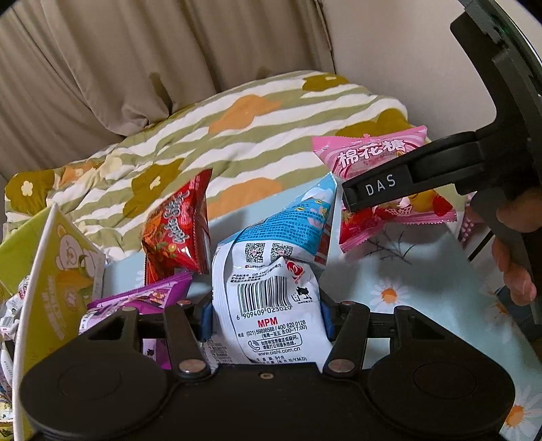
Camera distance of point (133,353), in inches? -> ~2.4 inches
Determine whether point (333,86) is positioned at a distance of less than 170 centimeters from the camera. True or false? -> true
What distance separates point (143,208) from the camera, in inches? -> ~26.7 inches
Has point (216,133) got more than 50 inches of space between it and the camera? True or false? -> false
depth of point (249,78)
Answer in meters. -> ~1.140 meters
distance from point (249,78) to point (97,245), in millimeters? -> ~1082 millimeters
